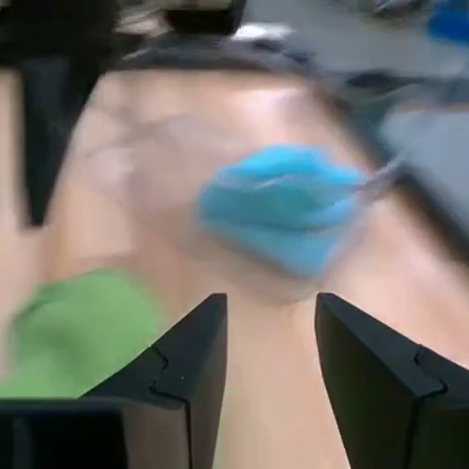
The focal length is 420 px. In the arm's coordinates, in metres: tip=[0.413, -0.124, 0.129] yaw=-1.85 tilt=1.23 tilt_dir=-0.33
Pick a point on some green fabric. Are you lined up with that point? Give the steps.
Green fabric: at (86, 326)
Spot straight below the gripper: below the image
Offset right in the image: about -0.072 m
Offset up in the image: about 0.063 m
Image right, in the arm's axes = (cos(yaw), sin(yaw)) = (cos(-1.85), sin(-1.85)) = (-0.276, -0.961)
Image up, in the arm's axes = (-sin(yaw), cos(yaw)) = (0.961, -0.276)
Move = offset right * image right + offset up * image up = -0.072 * (-0.276, -0.961) + 0.063 * (0.961, -0.276) = (0.080, 0.052) m
New position = tip + move = (0.413, -0.124) + (0.080, 0.052) = (0.493, -0.072) m
Length of the move = sqrt(0.080^2 + 0.052^2) = 0.095 m
Lined up (within 0.02 m)? 0.095 >= 0.02, so no
